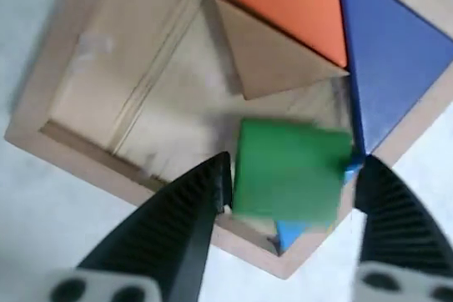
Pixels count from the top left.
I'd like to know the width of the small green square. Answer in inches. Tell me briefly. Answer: Measured across, the small green square comes to 1.5 inches.
